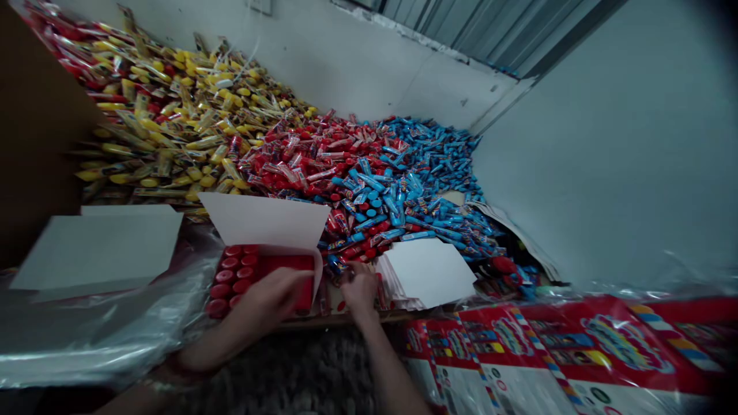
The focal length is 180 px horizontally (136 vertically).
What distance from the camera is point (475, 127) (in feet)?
3.811

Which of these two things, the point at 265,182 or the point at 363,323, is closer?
the point at 363,323

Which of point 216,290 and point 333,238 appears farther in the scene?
point 333,238

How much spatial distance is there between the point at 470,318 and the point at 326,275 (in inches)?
12.28

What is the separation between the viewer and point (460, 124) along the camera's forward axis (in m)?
1.171

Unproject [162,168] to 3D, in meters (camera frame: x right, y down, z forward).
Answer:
(-0.496, -0.130, 0.451)

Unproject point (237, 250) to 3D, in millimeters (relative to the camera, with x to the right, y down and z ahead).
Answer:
(-244, 113, 357)

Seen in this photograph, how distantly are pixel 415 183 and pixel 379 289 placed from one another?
49.1 centimetres

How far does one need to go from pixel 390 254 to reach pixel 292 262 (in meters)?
0.244

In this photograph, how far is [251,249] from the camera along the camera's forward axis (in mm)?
367

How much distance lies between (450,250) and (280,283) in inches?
18.87

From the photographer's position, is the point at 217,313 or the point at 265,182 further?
the point at 265,182

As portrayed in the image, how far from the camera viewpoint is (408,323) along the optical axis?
43.6 cm

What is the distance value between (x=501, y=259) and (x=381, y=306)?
0.354m

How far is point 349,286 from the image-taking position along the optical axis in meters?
0.359

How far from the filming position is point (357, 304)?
327mm

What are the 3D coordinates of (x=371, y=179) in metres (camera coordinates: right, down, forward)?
(0.033, -0.111, 0.548)

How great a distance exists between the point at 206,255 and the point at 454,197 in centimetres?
106.9

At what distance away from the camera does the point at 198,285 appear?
1.179 ft

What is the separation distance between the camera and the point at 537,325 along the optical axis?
231 millimetres

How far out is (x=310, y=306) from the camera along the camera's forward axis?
1.303 feet
